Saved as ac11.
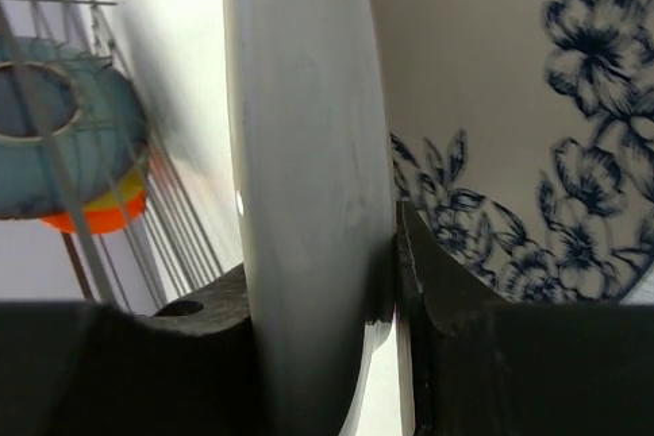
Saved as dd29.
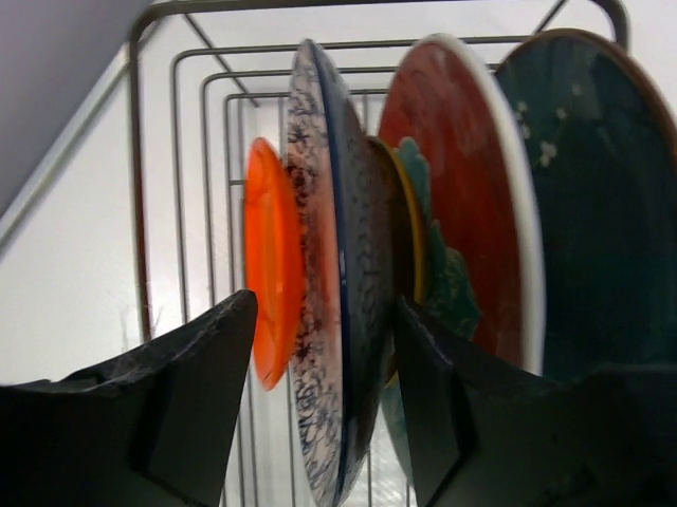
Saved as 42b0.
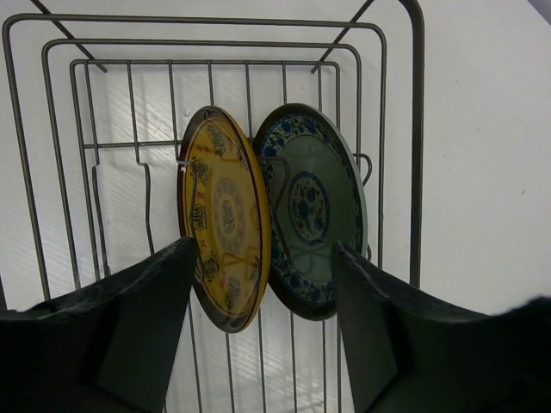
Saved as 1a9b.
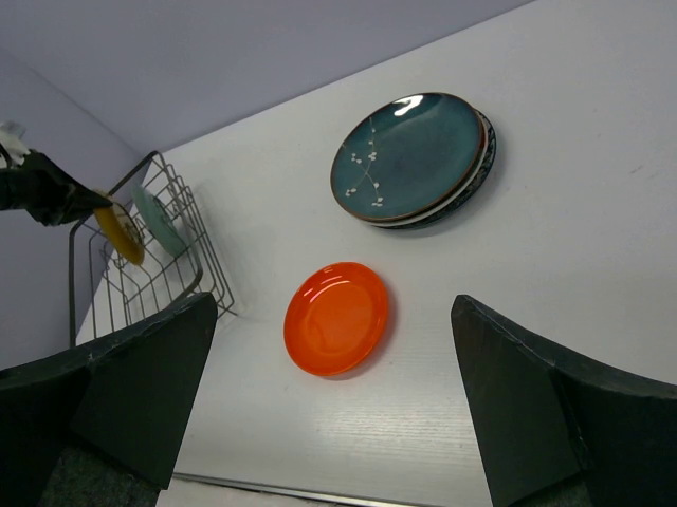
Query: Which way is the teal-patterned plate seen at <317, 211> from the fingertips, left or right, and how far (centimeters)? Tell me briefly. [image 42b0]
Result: Should be 3 cm to the right.
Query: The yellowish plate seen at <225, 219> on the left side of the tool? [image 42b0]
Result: yes
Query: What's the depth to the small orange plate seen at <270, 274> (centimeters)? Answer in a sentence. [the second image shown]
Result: It's roughly 21 cm from the lens.
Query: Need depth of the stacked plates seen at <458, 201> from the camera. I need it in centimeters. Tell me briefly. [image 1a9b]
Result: 51 cm from the camera.
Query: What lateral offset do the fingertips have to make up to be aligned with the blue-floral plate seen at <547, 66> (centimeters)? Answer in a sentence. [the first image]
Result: My estimate is 5 cm to the right.
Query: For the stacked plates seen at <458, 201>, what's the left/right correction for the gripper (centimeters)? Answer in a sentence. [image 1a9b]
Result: I'd say 14 cm to the right.
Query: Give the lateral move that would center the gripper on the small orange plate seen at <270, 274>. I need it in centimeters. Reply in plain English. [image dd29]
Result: For the small orange plate seen at <270, 274>: 3 cm to the left.
